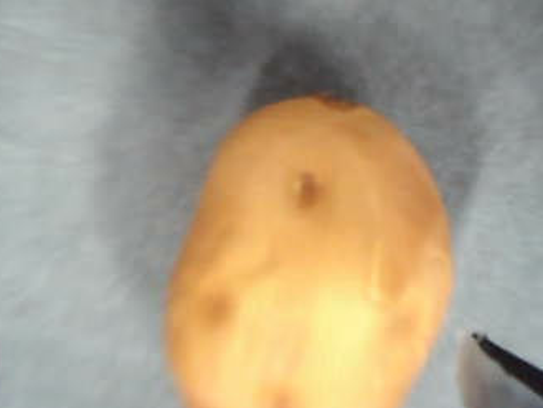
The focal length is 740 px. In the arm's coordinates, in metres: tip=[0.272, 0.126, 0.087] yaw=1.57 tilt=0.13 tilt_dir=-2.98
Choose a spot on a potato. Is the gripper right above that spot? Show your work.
Potato: pixel (311, 284)
Going straight down, the gripper lands at: (241, 293)
Error right in the image ≈ 0.015 m
Error up in the image ≈ 0.004 m
Image right, in the arm's axes = (cos(yaw), sin(yaw)) = (cos(1.57), sin(1.57)) = (0.001, 1.000)
Image up, in the arm's axes = (-sin(yaw), cos(yaw)) = (-1.000, 0.001)
Move = error right * image right + error up * image up = 0.015 * (0.001, 1.000) + 0.004 * (-1.000, 0.001) = (-0.004, 0.015) m
New position = tip + move = (0.272, 0.126) + (-0.004, 0.015) = (0.268, 0.141) m
Distance to move = sqrt((-0.004)^2 + 0.015^2) = 0.016 m
Lined up (within 0.02 m)? 0.016 < 0.02, so yes
